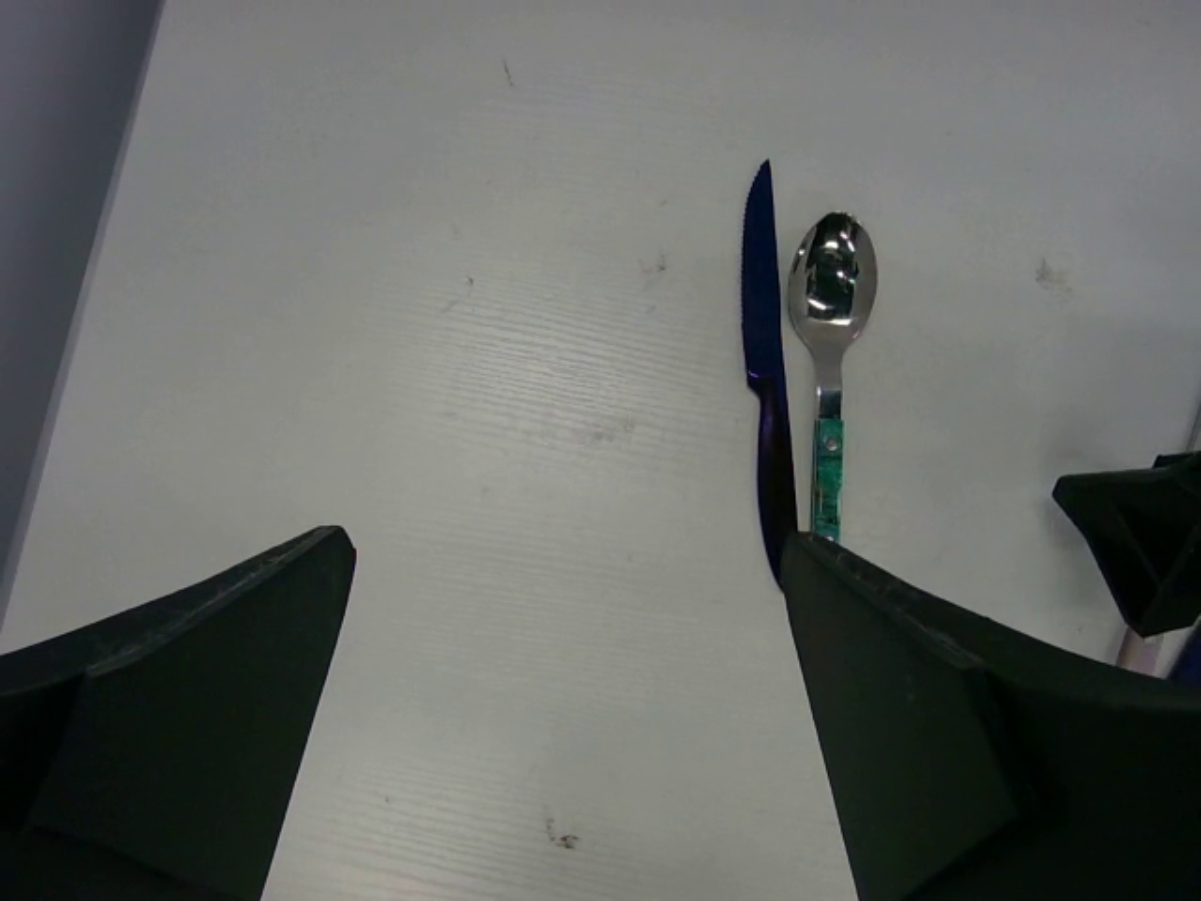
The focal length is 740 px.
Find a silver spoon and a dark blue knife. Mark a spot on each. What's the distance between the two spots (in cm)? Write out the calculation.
Silver spoon: at (830, 338), depth ≈ 34.3 cm
Dark blue knife: at (760, 357), depth ≈ 35.4 cm
Gap across the image ≈ 3.1 cm
Depth gap = 35.4 − 34.3 = 1.1 cm
Total distance = √(gap across the image² + depth gap²) = √(3.1² + 1.1²) = 3.3 cm
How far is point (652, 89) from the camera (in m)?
0.377
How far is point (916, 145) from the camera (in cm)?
36.9
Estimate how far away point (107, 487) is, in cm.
35.6
